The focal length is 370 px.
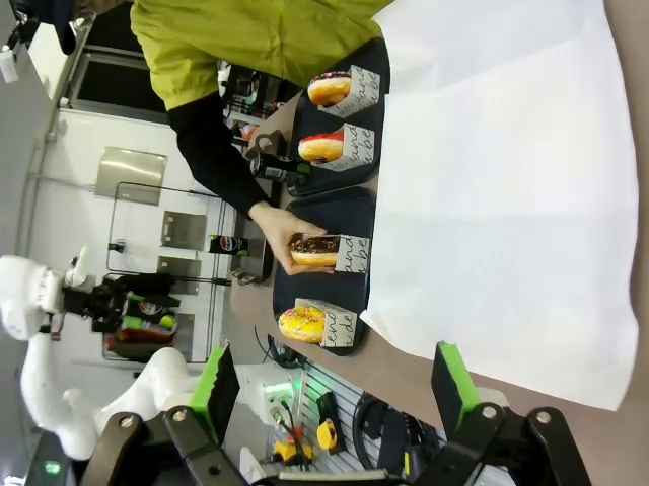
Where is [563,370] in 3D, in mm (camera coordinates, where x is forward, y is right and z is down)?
(258, 205, 103)

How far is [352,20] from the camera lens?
56.8cm

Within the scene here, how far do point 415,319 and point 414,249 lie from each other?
8.2cm

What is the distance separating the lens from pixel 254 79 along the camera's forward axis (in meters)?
2.605

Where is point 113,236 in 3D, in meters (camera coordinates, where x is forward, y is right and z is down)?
(3.492, -2.276, -0.149)

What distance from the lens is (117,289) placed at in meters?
0.674

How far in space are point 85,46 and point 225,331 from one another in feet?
12.566

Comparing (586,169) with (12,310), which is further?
(12,310)

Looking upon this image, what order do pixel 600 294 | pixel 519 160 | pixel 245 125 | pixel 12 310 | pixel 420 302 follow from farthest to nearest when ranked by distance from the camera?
1. pixel 245 125
2. pixel 12 310
3. pixel 420 302
4. pixel 519 160
5. pixel 600 294

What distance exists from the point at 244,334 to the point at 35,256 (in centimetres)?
250.5

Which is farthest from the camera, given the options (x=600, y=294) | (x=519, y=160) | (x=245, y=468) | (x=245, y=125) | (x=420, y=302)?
(x=245, y=125)

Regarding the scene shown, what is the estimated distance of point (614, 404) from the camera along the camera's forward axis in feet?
0.685

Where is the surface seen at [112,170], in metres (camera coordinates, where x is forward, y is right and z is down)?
(3.474, -2.321, -0.869)

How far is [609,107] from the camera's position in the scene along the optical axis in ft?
0.761

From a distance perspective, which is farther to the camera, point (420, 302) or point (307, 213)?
point (307, 213)

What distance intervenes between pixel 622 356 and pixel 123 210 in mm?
4128

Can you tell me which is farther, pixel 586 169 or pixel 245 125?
pixel 245 125

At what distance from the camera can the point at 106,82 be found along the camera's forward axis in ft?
11.215

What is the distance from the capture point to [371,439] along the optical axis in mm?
695

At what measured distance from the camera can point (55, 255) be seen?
10.598 ft

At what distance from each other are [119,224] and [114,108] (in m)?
1.348

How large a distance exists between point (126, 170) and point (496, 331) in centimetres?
409.1

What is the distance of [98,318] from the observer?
0.615 meters
